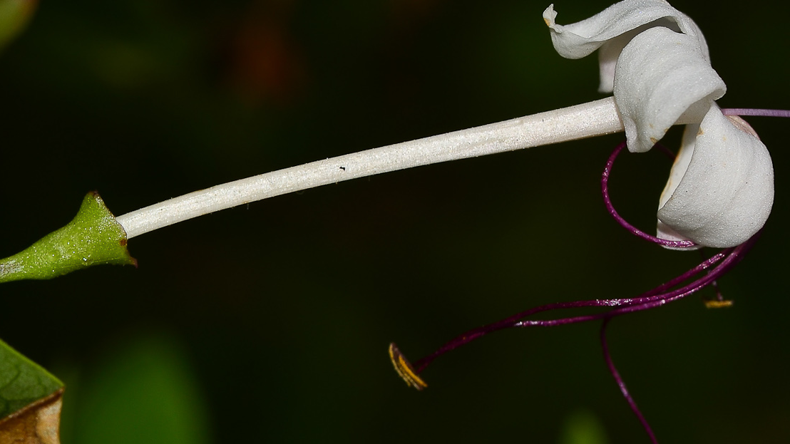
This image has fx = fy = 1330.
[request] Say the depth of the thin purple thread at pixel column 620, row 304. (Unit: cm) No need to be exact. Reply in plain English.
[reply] The thin purple thread at pixel column 620, row 304 has a depth from the camera of 7cm.
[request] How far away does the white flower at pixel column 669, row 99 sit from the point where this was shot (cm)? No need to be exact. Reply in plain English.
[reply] The estimated depth of the white flower at pixel column 669, row 99 from the camera is 6cm.
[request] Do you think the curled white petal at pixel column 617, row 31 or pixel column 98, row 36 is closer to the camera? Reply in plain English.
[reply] Out of the curled white petal at pixel column 617, row 31 and pixel column 98, row 36, closest to the camera is the curled white petal at pixel column 617, row 31.
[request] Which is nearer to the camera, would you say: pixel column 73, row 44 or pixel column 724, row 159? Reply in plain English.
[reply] Between pixel column 724, row 159 and pixel column 73, row 44, the nearer to the camera turns out to be pixel column 724, row 159.
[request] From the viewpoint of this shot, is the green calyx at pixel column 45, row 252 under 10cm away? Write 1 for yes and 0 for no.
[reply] 1
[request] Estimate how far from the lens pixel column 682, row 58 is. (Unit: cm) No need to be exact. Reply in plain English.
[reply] Pixel column 682, row 58 is at a depth of 6cm.
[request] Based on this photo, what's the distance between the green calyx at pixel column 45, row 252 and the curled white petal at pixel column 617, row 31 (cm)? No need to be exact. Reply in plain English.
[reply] The curled white petal at pixel column 617, row 31 lies at a distance from the green calyx at pixel column 45, row 252 of about 3cm.
